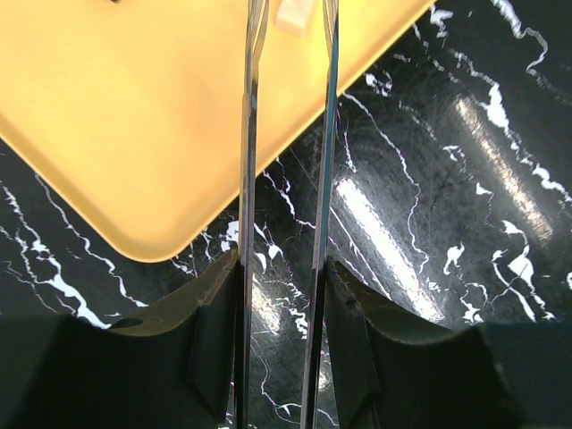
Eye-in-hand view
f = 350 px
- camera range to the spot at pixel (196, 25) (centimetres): 22.2
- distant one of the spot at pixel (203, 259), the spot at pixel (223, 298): spot at pixel (203, 259)
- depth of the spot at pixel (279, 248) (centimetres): 24.4
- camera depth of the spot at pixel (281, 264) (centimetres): 24.5
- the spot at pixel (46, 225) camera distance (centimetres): 24.8
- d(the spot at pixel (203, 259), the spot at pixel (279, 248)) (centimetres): 5.5
